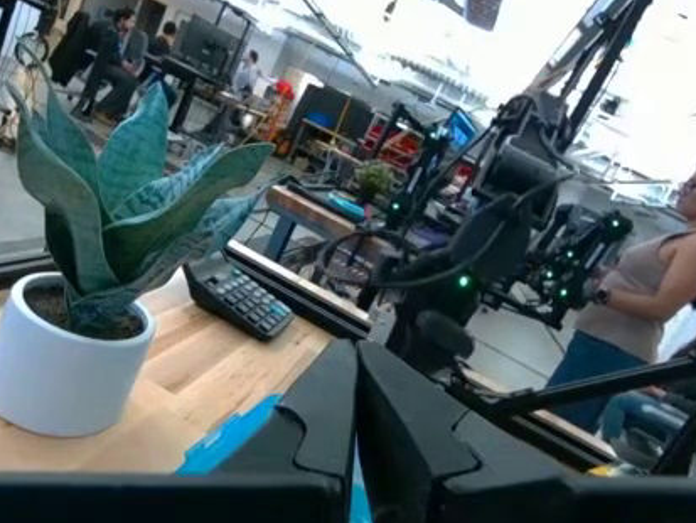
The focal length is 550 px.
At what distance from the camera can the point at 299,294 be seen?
82.2cm

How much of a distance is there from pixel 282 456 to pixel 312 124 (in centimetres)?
454.3

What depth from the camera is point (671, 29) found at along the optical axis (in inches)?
166.06

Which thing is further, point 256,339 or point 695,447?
point 695,447

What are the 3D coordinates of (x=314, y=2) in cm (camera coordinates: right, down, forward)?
(-30.3, -227.2, 482.2)

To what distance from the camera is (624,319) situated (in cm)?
175.8

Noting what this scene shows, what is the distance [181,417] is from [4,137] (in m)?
4.15

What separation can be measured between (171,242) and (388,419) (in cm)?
26.9

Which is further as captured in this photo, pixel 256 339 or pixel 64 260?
pixel 256 339

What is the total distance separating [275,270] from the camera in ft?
2.76

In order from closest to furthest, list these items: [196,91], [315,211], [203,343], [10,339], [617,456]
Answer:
[10,339] < [203,343] < [617,456] < [315,211] < [196,91]

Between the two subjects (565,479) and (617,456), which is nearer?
(565,479)

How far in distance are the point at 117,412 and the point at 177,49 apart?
4662mm

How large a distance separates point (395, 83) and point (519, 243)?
452.8 cm

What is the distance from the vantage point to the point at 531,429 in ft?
2.42

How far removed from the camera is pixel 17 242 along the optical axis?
100.71 inches

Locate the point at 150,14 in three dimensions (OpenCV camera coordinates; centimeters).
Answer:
(-162.0, -202.4, 440.5)

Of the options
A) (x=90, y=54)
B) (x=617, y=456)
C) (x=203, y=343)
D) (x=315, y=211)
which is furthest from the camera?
(x=90, y=54)

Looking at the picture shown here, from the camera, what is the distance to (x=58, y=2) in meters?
3.59

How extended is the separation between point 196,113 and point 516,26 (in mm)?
2759

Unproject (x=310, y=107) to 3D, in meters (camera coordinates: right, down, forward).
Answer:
(-0.314, -1.275, 4.543)

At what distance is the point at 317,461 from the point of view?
6.0cm

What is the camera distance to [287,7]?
485.4cm
